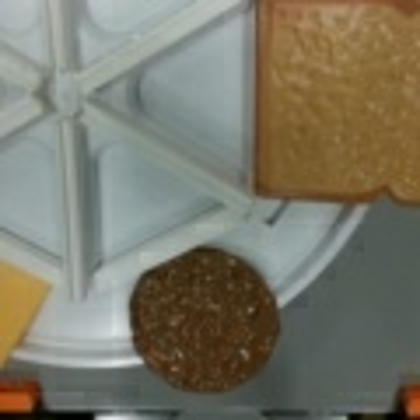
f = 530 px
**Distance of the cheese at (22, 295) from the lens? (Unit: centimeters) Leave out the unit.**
25.3

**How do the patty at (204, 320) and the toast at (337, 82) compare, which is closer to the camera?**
toast

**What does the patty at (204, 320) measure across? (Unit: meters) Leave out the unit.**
0.070

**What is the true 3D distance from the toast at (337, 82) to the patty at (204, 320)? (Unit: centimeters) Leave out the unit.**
12.4

